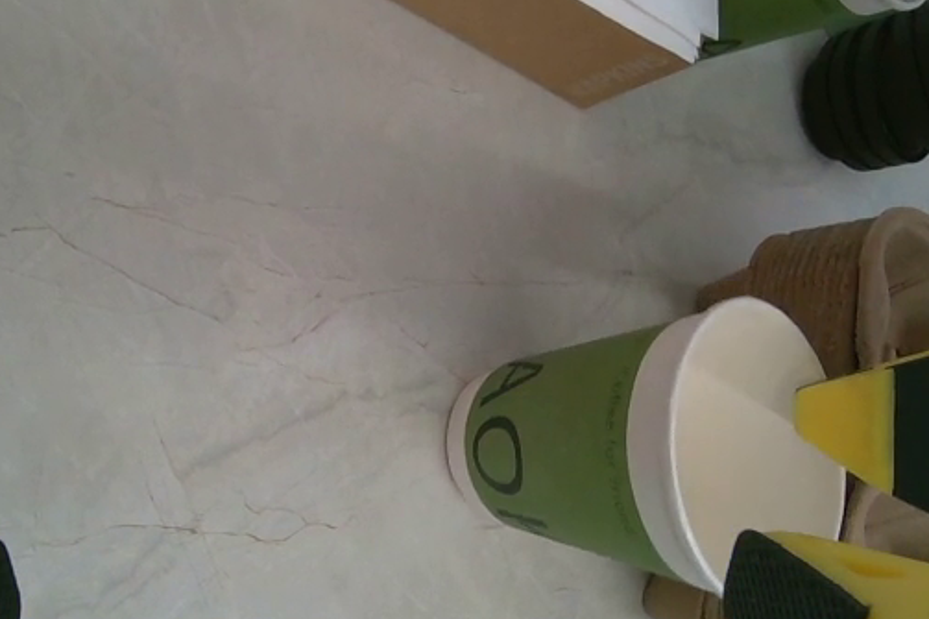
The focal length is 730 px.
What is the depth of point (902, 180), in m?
0.52
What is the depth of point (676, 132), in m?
0.38
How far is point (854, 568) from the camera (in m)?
0.08
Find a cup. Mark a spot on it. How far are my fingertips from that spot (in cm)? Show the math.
Where the fingertips would meet: pixel (370, 572), depth ≈ 9.3 cm
Cup: pixel (595, 453), depth ≈ 20.9 cm
Ahead = object depth - fingertip depth = 20.9 - 9.3 = 11.6 cm
Right of the fingertips ≈ 6.6 cm
Down from the fingertips ≈ 1.0 cm
Total distance = √(ahead² + right² + down²) = √(11.6² + 6.6² + 1.0²) = 13.4 cm
